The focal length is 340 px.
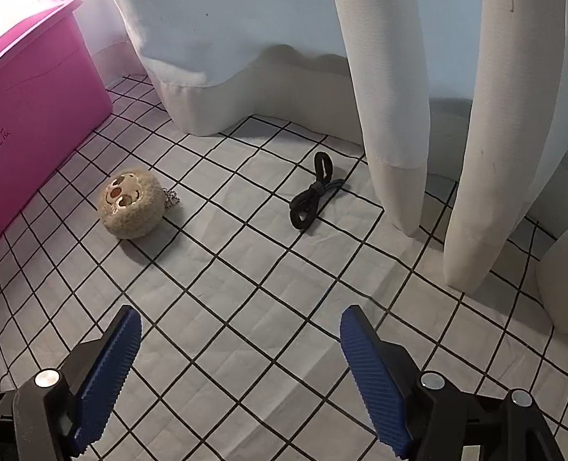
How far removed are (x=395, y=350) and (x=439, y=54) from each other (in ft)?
0.582

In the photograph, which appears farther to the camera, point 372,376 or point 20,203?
point 20,203

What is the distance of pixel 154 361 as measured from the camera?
0.772 feet

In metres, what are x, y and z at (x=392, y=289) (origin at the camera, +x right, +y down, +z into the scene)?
(0.084, 0.045, 0.246)

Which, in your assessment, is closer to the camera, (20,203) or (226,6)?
(226,6)

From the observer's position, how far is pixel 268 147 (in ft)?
1.113

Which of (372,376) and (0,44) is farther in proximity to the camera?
(0,44)

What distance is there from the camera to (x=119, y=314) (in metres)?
0.098

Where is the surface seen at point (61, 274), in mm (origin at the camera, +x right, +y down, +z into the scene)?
(-227, 46, 289)

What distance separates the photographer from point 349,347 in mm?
110

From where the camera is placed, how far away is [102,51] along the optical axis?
0.429m

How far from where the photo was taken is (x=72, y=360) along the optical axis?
7.4 cm

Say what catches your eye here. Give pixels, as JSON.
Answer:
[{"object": "black cord", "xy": [314, 192]}]

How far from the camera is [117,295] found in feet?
0.887

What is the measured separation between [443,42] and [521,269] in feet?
0.641

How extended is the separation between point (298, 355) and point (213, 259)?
0.109 m

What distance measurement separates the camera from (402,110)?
181 millimetres

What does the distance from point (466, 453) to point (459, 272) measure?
0.133 meters
